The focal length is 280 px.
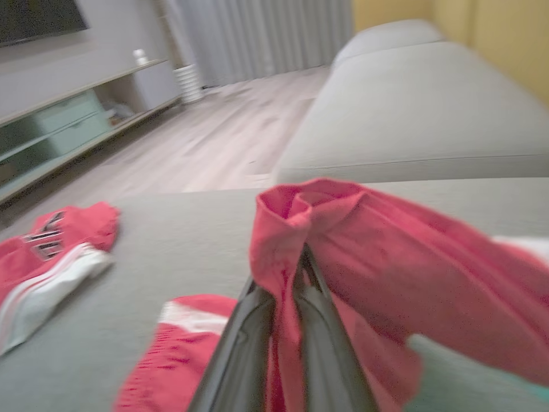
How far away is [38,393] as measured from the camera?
0.24 meters

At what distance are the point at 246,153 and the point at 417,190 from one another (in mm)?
1404

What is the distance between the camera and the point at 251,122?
86.33 inches

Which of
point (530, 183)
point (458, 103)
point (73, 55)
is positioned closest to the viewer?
point (530, 183)

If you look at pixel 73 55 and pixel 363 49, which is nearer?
pixel 363 49

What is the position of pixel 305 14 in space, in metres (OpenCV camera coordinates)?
(0.348, -2.123, 3.277)

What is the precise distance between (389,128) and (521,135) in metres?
0.22

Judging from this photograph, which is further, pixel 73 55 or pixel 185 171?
pixel 73 55

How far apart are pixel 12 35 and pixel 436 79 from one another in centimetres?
257.4

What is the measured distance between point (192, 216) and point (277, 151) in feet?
4.00

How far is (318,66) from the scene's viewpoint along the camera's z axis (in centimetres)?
349.9

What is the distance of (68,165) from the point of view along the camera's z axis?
2.38 meters

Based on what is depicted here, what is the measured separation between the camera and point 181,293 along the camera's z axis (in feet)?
0.97

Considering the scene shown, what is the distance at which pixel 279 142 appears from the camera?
5.600 ft

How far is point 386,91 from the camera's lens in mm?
769

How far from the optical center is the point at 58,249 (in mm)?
400

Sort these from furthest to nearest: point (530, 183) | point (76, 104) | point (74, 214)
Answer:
point (76, 104)
point (74, 214)
point (530, 183)

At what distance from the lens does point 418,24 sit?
6.386ft

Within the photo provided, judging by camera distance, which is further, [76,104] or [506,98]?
[76,104]

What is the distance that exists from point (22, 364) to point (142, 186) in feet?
4.86

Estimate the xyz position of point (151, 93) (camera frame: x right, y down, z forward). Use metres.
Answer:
(-1.127, -1.024, 2.691)

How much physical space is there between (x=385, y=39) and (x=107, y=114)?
7.201ft

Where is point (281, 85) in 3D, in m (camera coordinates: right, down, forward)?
(0.077, -1.253, 3.063)
